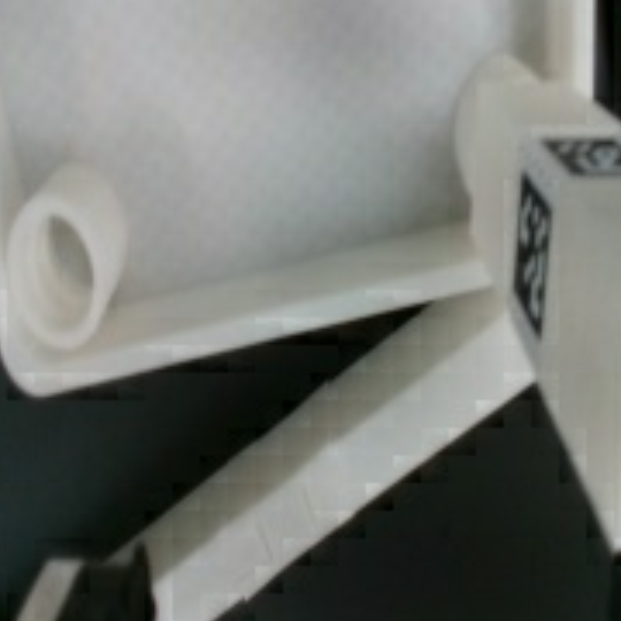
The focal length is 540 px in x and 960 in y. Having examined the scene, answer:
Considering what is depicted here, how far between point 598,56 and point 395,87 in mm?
78

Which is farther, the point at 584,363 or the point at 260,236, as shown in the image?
the point at 260,236

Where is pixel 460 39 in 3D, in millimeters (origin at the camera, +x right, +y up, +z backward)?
(57, 58, -204)

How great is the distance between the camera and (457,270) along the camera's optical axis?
0.202 metres

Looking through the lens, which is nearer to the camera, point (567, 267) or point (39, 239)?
point (567, 267)

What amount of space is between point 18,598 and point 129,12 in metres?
0.166

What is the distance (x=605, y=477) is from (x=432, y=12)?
12.5cm

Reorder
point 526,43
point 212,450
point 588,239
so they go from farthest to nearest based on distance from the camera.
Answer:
point 212,450, point 526,43, point 588,239

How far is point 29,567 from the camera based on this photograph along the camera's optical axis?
0.261 m

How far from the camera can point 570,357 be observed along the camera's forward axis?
12.0cm

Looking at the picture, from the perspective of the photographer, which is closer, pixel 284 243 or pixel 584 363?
pixel 584 363

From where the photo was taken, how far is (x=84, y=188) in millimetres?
207

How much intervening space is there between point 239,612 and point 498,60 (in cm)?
18.3

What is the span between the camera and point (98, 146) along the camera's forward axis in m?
0.216

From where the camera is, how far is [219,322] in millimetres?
206

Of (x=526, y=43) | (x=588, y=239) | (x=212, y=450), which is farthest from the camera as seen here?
(x=212, y=450)

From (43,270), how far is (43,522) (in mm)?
80

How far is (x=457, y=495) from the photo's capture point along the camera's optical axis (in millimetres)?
250

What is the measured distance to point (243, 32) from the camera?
206mm

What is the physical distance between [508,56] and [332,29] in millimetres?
67

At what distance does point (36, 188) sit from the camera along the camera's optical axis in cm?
22.0

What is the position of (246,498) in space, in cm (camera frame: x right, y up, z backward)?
(-2.6, -4.4, -22.7)

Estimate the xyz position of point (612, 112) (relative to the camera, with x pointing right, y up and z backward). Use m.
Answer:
(0.119, 0.044, -0.209)
